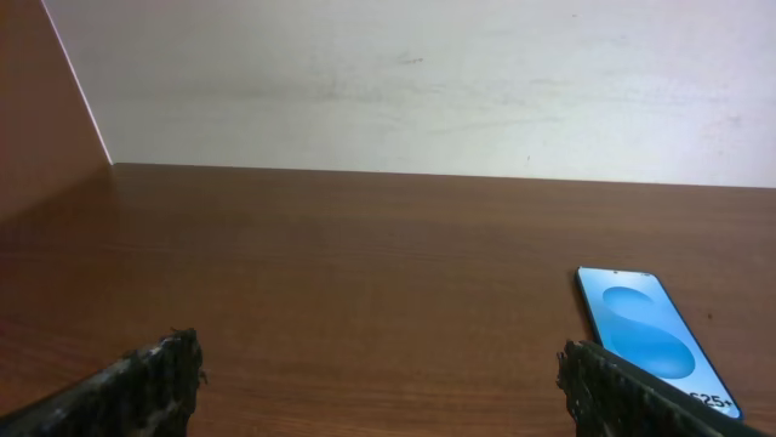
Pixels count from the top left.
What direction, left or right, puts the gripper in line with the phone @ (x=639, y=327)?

right

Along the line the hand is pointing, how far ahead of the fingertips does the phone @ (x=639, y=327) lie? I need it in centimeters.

18.2

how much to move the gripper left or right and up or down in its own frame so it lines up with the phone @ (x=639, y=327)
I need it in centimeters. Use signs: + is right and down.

[20.9, 15.1]

